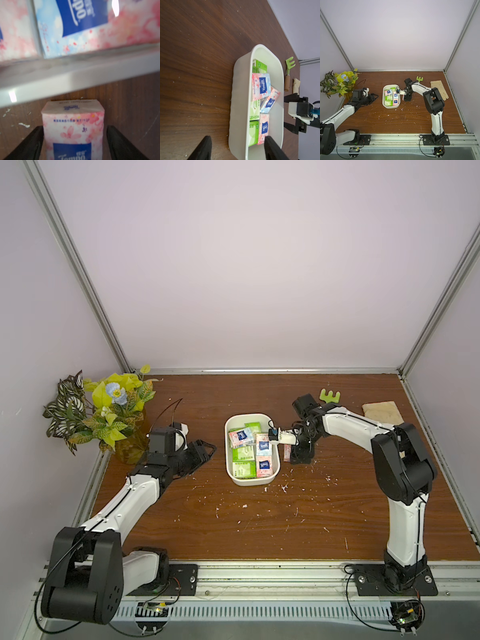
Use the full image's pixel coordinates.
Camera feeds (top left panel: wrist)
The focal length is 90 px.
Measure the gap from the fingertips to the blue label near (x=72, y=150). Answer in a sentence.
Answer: I estimate 20 mm.
